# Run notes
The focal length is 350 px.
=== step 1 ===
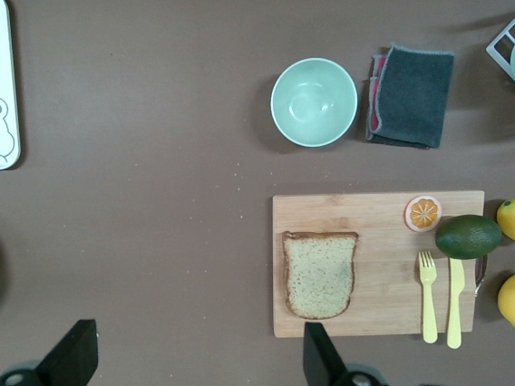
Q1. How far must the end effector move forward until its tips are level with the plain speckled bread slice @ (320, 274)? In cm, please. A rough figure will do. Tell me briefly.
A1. Approx. 38 cm.

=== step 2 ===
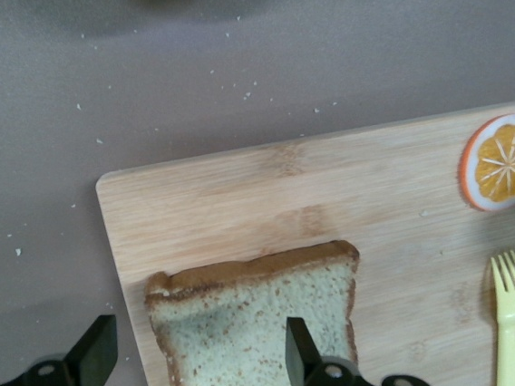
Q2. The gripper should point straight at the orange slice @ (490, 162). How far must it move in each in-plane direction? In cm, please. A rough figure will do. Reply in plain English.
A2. Needs 17 cm right and 8 cm up to point at the orange slice @ (490, 162).

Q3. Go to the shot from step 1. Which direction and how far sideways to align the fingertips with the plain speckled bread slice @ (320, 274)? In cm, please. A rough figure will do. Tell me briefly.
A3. Something like 16 cm right.

